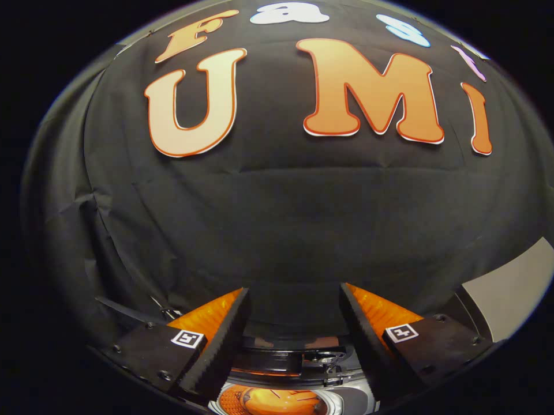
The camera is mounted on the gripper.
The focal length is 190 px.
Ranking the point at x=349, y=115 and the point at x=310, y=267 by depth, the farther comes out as the point at x=310, y=267.
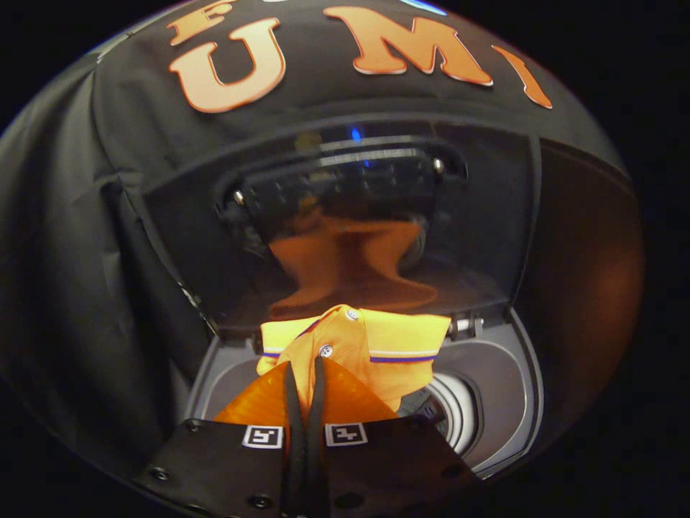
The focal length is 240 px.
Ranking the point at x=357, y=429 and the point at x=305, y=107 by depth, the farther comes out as the point at x=305, y=107.
